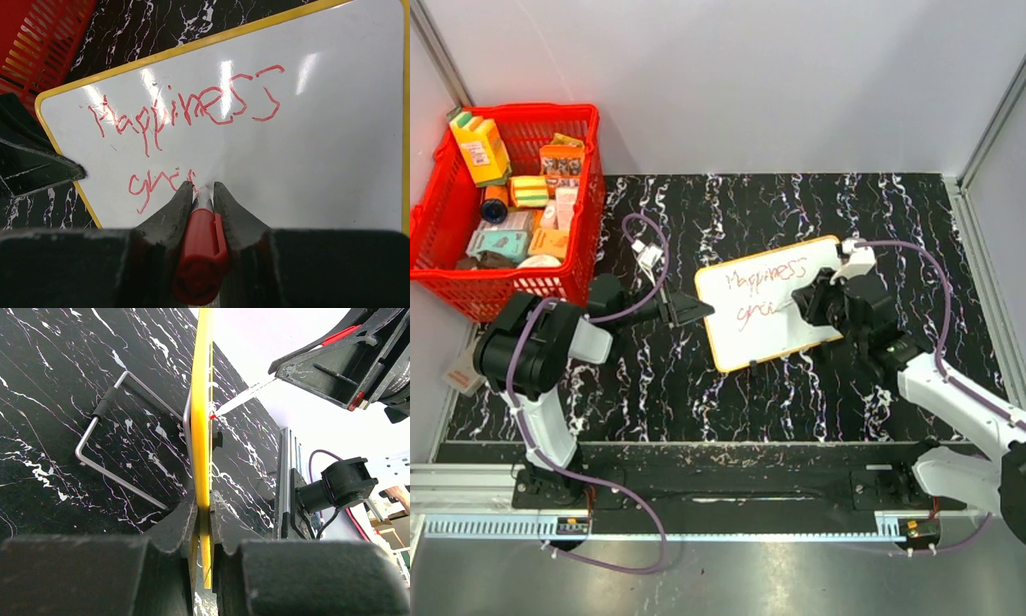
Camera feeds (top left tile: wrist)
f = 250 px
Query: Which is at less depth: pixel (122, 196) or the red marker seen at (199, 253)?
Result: the red marker seen at (199, 253)
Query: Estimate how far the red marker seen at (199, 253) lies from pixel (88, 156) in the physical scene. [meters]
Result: about 0.212 meters
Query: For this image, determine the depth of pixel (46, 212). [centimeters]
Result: about 41.9 centimeters
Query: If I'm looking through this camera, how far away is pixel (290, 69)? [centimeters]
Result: about 16.9 centimeters
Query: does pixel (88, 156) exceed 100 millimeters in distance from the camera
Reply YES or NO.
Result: YES
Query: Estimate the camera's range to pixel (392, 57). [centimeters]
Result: about 15.1 centimeters
